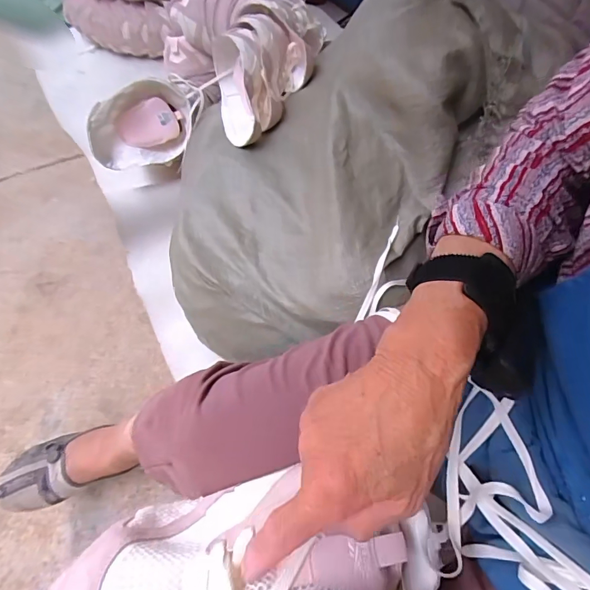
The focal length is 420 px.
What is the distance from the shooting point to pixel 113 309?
2.816ft

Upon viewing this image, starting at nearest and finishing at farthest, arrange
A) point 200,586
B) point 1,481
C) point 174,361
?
point 200,586
point 1,481
point 174,361

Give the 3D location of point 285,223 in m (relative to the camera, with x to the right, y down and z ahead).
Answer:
(-0.013, -0.111, 0.632)

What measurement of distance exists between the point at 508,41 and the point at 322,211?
1.432 feet

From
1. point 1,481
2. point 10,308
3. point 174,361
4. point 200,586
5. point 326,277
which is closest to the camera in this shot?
point 200,586

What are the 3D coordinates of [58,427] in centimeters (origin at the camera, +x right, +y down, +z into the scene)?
(-39.9, 22.1, 75.6)

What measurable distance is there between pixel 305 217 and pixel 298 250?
0.058m

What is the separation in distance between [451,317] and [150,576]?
0.703 ft

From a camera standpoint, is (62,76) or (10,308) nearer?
(10,308)

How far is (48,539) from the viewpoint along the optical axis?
679 millimetres

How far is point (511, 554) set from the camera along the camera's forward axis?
29.3 centimetres

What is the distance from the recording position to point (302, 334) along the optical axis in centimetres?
61.7

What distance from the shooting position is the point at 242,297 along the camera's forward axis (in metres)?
0.615

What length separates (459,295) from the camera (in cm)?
23.3

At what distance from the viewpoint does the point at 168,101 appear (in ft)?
2.875

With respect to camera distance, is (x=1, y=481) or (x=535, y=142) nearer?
(x=535, y=142)

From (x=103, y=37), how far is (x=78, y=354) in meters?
0.991

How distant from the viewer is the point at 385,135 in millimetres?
623

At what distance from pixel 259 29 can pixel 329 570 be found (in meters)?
0.800

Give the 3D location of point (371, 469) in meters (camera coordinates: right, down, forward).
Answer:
(0.038, 0.085, 0.208)

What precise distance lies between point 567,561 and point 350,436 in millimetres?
190

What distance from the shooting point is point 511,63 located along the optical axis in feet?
1.908

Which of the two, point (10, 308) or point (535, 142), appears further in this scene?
point (10, 308)
